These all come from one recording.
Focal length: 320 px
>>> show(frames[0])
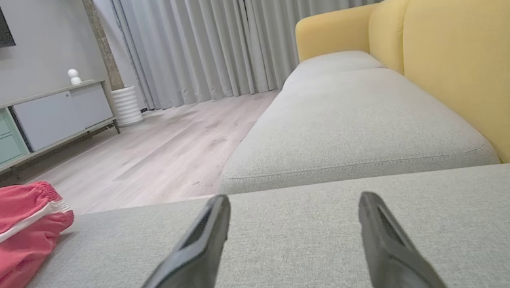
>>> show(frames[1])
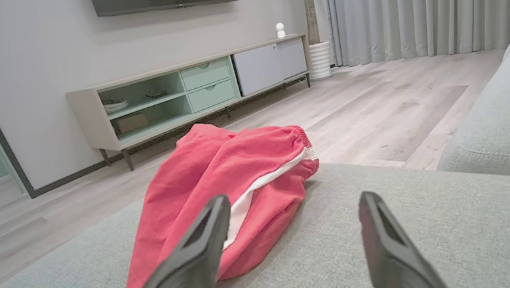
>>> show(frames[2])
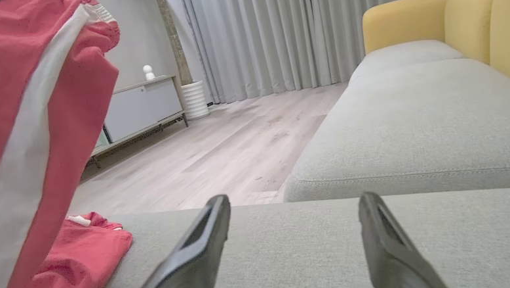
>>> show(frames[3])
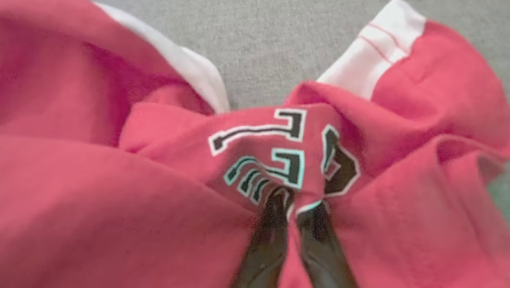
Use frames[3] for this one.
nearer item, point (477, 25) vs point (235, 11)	Point (477, 25)
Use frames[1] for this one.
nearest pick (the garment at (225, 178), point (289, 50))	The garment at (225, 178)
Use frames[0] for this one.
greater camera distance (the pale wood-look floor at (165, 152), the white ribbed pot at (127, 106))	The white ribbed pot
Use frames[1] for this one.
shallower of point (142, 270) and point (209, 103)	Point (142, 270)
